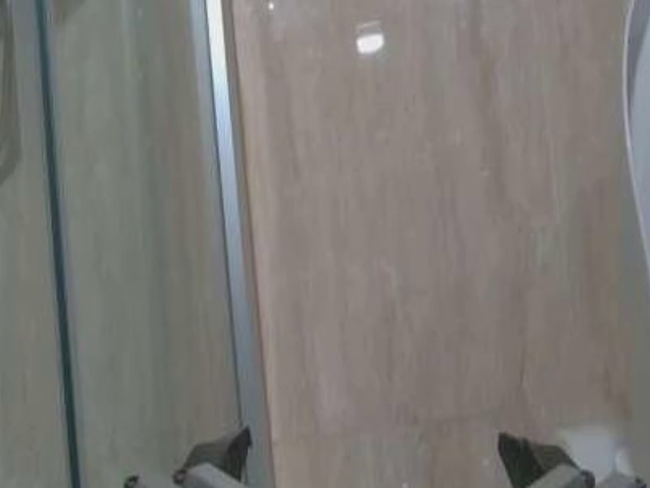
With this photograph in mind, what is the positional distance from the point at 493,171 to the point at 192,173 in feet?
1.226

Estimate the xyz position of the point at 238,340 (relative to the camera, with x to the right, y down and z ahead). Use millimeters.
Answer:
(-106, 90, 650)

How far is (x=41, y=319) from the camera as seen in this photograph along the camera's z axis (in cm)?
38.7

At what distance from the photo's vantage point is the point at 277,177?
2.231 ft

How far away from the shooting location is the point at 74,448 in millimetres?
419

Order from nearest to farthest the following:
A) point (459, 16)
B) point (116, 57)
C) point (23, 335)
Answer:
point (23, 335), point (116, 57), point (459, 16)

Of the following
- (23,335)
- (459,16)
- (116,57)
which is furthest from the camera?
(459,16)

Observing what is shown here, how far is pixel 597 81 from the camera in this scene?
0.642 m

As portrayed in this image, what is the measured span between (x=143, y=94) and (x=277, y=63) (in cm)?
18.6

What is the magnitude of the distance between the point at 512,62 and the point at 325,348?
14.19 inches

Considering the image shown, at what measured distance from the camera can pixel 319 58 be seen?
0.697 metres

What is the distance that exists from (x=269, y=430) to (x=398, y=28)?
0.420 meters

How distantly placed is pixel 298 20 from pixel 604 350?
50.9 cm

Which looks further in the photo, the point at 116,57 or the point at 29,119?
the point at 116,57

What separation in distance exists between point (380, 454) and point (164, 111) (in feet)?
1.301

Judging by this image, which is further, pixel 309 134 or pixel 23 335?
pixel 309 134

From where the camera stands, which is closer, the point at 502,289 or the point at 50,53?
the point at 50,53

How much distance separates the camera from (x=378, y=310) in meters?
0.635

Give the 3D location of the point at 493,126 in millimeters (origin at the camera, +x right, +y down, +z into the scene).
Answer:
(211, -110, 651)

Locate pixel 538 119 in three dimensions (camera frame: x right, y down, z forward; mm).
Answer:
(267, -116, 645)

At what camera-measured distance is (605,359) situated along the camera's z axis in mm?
626

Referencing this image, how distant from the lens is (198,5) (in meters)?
0.703

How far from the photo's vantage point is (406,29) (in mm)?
687
